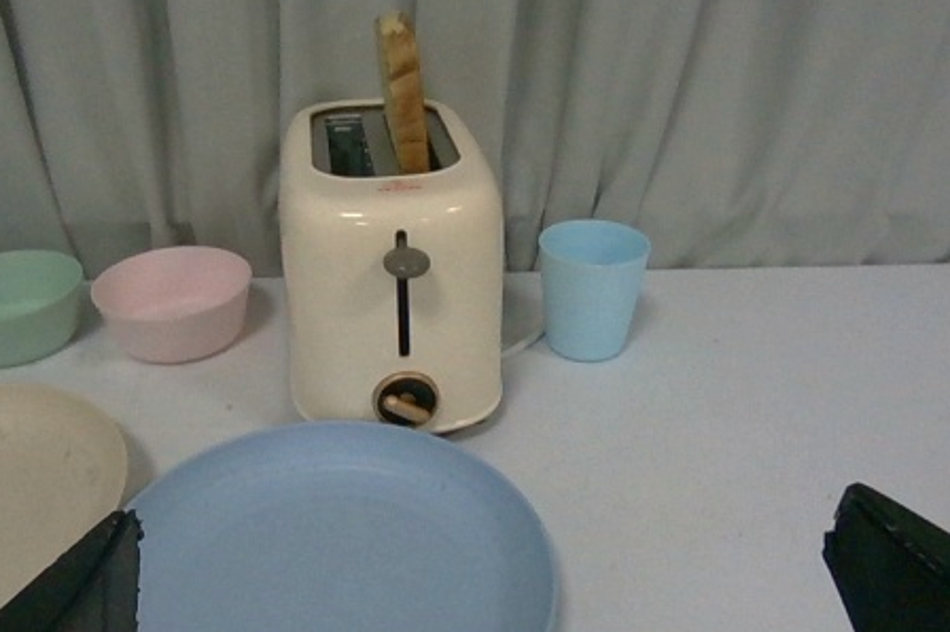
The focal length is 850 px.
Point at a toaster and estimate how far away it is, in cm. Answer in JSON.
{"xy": [393, 257], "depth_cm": 44.4}
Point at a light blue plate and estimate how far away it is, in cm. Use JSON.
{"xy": [346, 607], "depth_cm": 41.0}
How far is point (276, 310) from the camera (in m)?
0.68
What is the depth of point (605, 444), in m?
0.53
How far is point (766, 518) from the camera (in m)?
0.47
